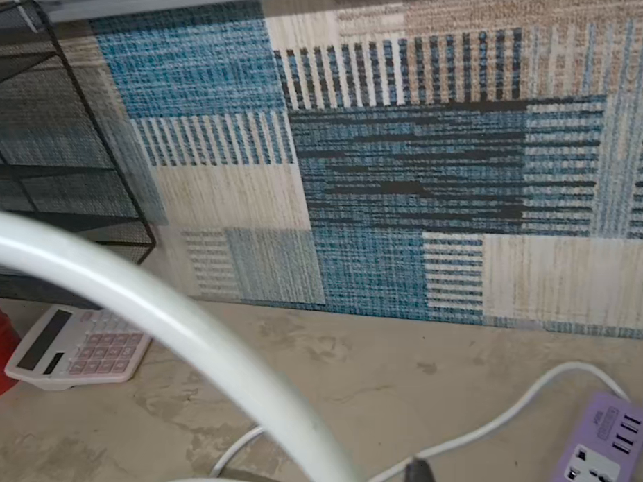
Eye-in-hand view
Input: the depth at the surface at (100, 429) (inches)?
Output: 21.6 inches.
Input: Compared with the surface at (525, 180), is the surface at (150, 243) farther from the camera?
Output: Yes.
Input: Depth ordering question: the surface at (555, 163) in front of the surface at (261, 373) relative to the camera?
Output: No.
